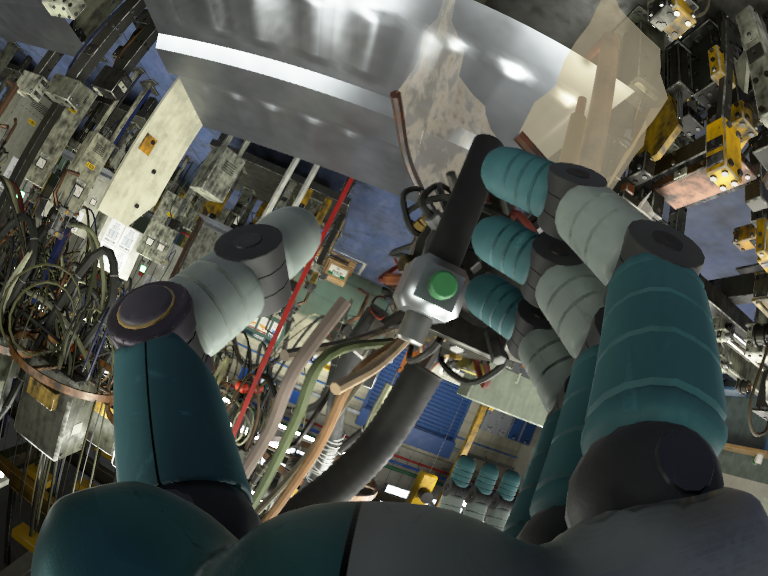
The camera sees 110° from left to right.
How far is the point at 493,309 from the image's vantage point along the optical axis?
0.666ft

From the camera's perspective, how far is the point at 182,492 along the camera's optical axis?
7.5 cm

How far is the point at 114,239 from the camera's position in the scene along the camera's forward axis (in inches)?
172.54

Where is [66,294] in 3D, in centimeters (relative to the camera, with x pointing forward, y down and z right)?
(168.9, 3.5, -171.8)

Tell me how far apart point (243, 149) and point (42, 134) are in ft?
6.551

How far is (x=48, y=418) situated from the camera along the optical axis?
1.493m

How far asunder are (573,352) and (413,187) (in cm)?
39.7

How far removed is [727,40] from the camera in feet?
1.549

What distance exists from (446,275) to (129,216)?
66.79 inches

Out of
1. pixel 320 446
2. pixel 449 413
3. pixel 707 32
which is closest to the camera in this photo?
pixel 320 446

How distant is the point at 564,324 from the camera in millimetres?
145

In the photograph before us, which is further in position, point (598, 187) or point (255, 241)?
point (255, 241)

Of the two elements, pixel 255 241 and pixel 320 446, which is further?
pixel 320 446

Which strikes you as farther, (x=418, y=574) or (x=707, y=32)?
(x=707, y=32)

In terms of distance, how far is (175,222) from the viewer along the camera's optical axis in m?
3.162

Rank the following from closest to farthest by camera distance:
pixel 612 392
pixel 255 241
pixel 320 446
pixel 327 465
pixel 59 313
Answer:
pixel 612 392 < pixel 255 241 < pixel 320 446 < pixel 327 465 < pixel 59 313

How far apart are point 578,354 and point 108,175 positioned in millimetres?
4638

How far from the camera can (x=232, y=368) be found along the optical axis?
705.7cm

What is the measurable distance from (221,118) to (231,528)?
1393 millimetres

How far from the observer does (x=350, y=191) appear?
132.03 inches

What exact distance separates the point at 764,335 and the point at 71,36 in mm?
2350

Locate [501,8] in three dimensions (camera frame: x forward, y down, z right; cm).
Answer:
(96.6, -84.3, 35.5)

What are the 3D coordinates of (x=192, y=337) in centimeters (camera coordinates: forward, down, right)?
(13.2, 1.8, -6.9)
